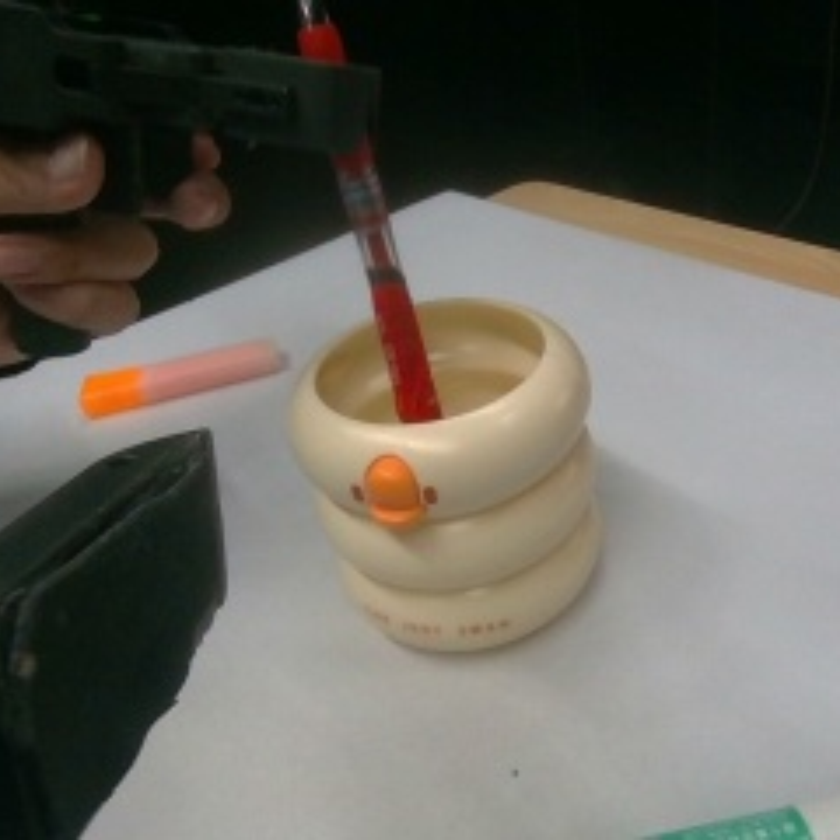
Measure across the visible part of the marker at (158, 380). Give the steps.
True span ≈ 11.3 cm
Opposite edges: (83, 399), (277, 350)
Apparent span = √((277 − 83)² + (399 − 350)²) = 200 px
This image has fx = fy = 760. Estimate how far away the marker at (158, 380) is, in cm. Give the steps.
Distance = focal length × true span ÷ apparent span = 760 × 11.3 ÷ 200 = 42.9 cm
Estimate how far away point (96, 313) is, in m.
0.259
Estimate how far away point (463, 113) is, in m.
1.304
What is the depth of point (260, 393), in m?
0.444
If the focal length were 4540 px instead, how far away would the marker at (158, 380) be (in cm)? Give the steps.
Distance = focal length × true span ÷ apparent span = 4540 × 11.3 ÷ 200 = 256.5 cm
